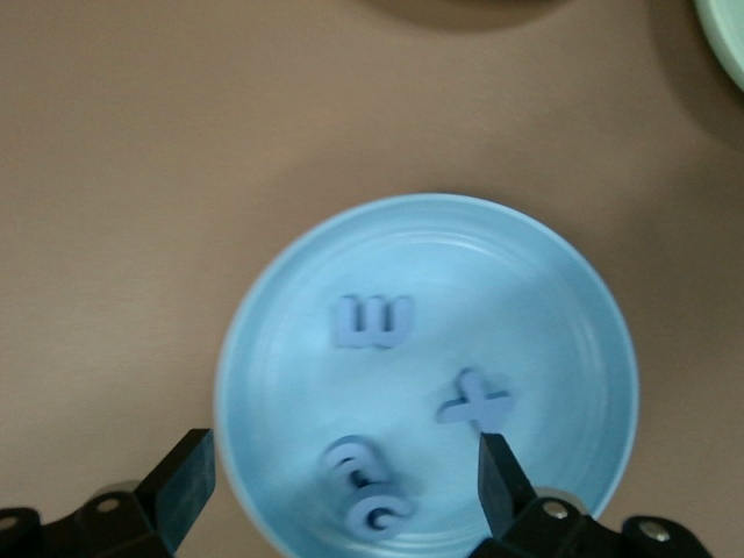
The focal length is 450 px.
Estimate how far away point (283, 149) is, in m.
0.225
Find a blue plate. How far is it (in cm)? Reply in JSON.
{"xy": [505, 302], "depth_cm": 22.7}
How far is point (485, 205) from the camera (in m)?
0.201
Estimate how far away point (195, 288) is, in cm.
22.9
